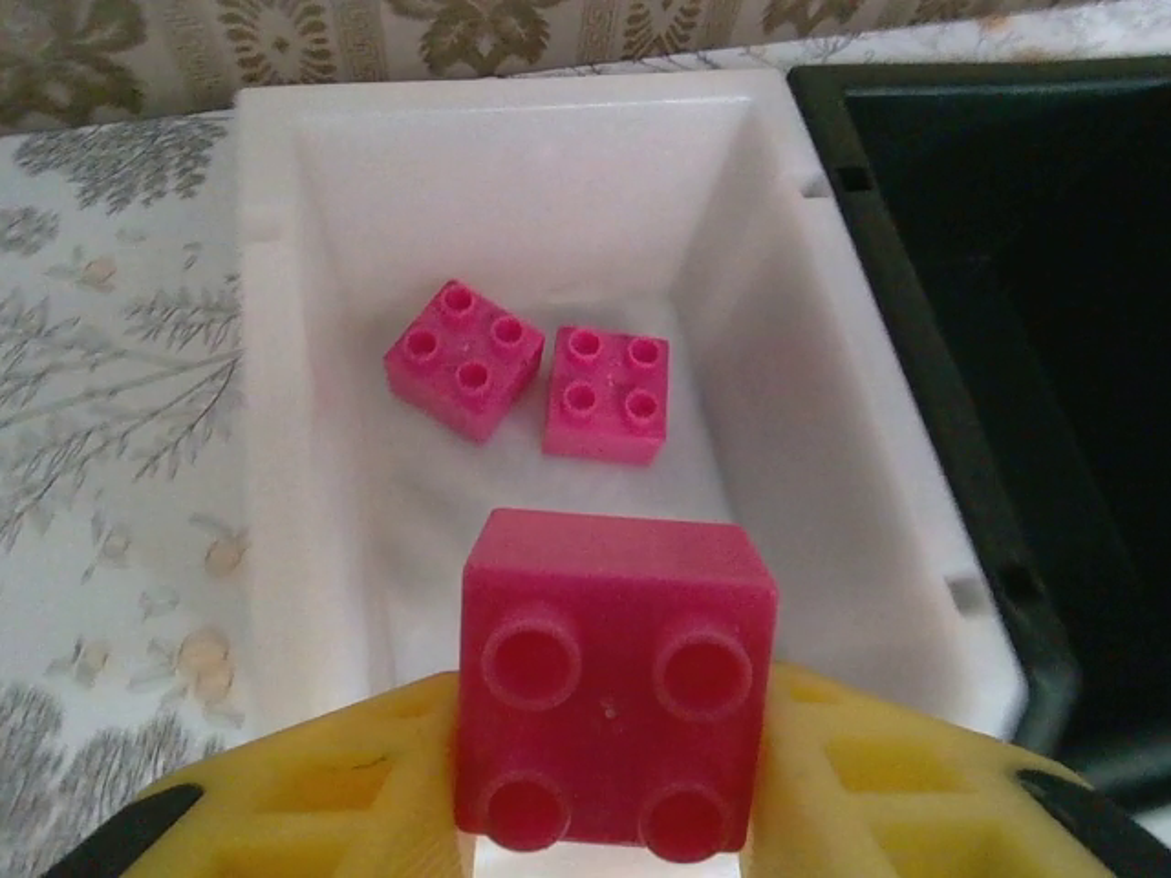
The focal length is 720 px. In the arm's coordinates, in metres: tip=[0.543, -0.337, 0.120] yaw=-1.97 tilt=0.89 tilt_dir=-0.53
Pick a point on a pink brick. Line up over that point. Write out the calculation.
Pink brick: at (619, 681)
Going straight down, the gripper lands at: (605, 700)
Offset right in the picture ~ -0.002 m
Offset up in the picture ~ 0.000 m
Picture right, in the arm's axes = (cos(yaw), sin(yaw)) = (cos(-1.97), sin(-1.97)) = (-0.389, -0.921)
Picture up, in the arm's axes = (-sin(yaw), cos(yaw)) = (0.921, -0.389)
Move = offset right * picture right + offset up * picture up = -0.002 * (-0.389, -0.921) + 0.000 * (0.921, -0.389) = (0.001, 0.002) m
New position = tip + move = (0.543, -0.337) + (0.001, 0.002) = (0.544, -0.335) m
Distance to move = sqrt(0.001**2 + 0.002**2) = 0.002 m
Lined up already (within 0.02 m)? 0.002 < 0.02, so yes
